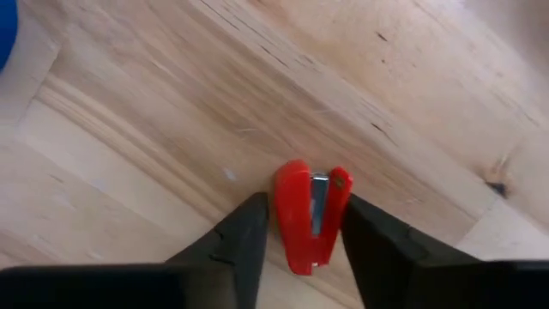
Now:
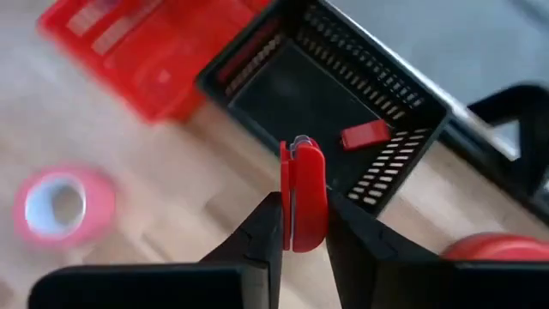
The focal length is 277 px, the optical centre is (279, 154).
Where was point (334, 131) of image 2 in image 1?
out of view
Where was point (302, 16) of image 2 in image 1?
out of view
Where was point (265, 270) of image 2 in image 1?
on the gripper
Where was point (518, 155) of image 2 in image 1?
out of view
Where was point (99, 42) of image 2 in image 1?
out of view
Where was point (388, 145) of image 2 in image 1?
out of view
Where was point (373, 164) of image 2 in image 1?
out of view
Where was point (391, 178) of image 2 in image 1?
out of view
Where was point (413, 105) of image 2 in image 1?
out of view
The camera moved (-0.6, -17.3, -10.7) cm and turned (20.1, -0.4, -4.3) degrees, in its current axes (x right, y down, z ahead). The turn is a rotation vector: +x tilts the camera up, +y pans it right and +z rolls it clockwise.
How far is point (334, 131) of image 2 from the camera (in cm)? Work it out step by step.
Same point in image 1: out of view, so can't triangulate
Estimated depth ≈ 24.4 cm
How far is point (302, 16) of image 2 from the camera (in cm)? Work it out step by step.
Same point in image 1: out of view, so can't triangulate
Estimated depth ≈ 22.4 cm
